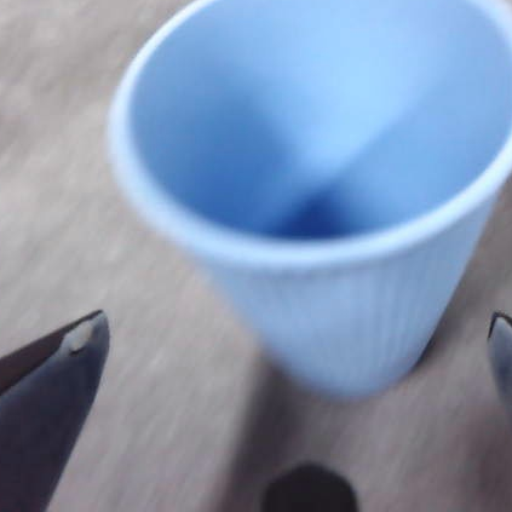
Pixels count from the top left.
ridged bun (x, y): ridged bun not found
